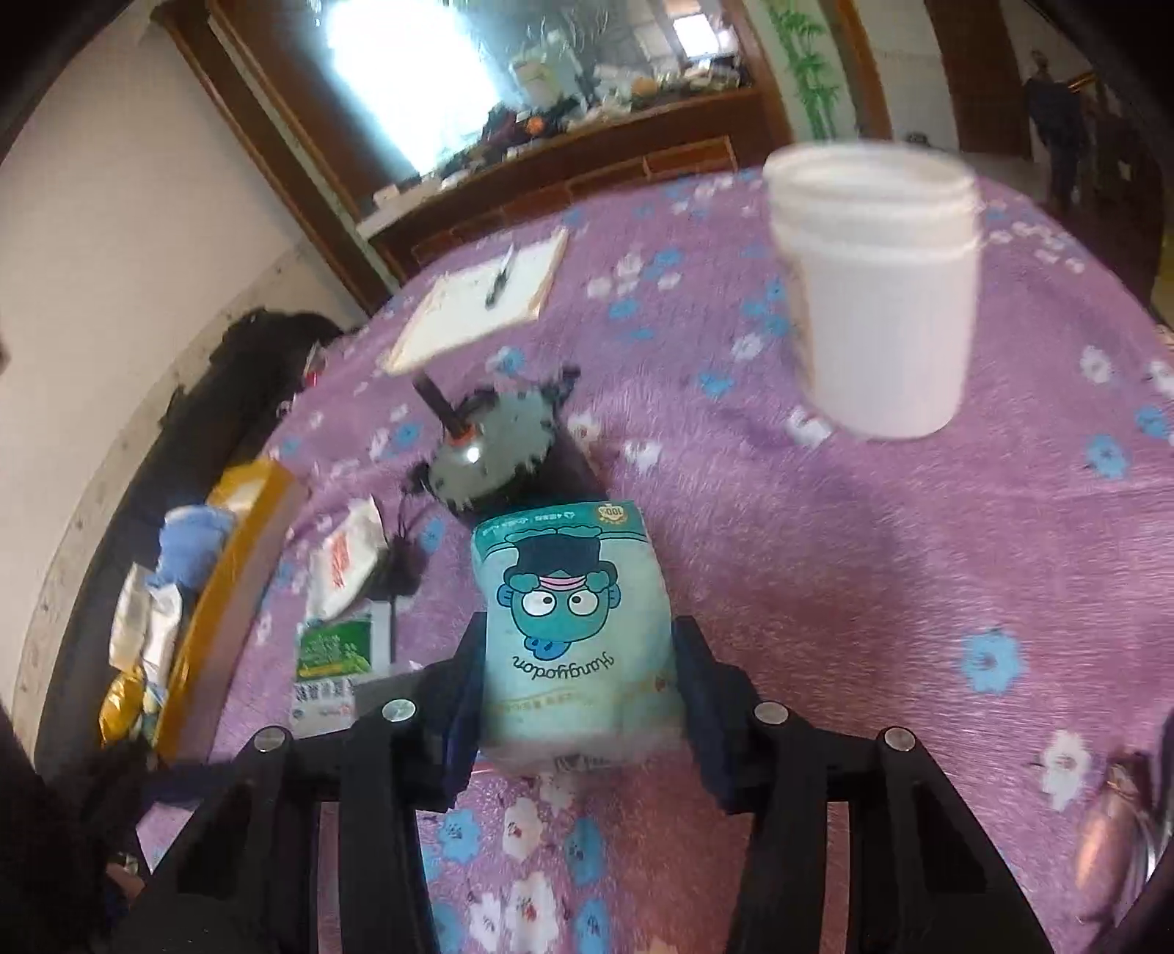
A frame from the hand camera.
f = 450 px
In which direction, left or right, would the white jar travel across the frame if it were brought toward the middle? Left.
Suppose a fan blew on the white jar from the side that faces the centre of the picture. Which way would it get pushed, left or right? Right.
